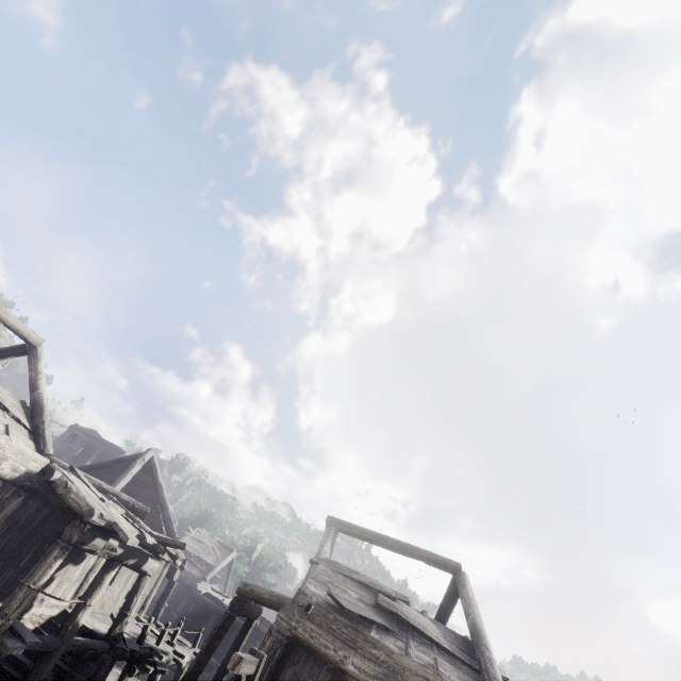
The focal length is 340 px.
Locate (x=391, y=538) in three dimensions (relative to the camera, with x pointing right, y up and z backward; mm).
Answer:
(1889, -7417, -12727)

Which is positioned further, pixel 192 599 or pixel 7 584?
pixel 192 599

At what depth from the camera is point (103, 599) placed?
509 inches

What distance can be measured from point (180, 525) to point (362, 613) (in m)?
45.4

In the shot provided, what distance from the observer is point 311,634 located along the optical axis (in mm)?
7500

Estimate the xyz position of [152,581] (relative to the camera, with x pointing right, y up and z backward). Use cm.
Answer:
(-851, -1093, -1544)

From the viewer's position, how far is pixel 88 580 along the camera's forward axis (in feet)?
38.9

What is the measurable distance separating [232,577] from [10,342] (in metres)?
30.3

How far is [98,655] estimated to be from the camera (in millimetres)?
10078

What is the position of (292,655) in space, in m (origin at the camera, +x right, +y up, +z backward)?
(-1.04, -6.80, -7.34)

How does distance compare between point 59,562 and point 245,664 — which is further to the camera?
point 59,562

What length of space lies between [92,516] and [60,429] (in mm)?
55143

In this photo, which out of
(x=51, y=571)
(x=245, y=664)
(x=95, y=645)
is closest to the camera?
(x=245, y=664)

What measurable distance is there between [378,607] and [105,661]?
8.75 m

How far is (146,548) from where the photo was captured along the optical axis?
11.0m

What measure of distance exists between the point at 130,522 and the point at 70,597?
3863 millimetres

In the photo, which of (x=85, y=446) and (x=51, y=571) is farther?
(x=85, y=446)

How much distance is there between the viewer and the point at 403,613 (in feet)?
28.6

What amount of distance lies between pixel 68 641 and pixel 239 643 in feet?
25.3

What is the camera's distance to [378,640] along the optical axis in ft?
24.8

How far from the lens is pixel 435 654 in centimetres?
794

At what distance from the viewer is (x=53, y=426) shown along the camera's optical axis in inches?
2021

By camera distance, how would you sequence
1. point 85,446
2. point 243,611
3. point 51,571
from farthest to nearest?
point 85,446 → point 243,611 → point 51,571
